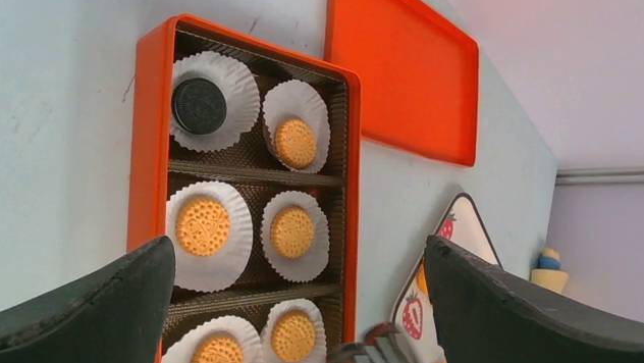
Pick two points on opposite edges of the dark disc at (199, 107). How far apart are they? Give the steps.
True size ≈ 4.6 cm
Edge pixels: (199, 78), (199, 134)
Apparent size = 134 - 78 = 56 px
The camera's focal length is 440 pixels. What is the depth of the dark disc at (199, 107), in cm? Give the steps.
Distance from the camera = focal length · true size / apparent size = 440 · 4.6 / 56 = 36.1 cm
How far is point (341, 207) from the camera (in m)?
0.433
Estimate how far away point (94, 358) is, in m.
0.091
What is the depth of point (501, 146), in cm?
77.0
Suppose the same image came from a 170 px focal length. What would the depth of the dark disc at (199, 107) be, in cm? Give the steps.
Distance from the camera = focal length · true size / apparent size = 170 · 4.6 / 56 = 14.0 cm
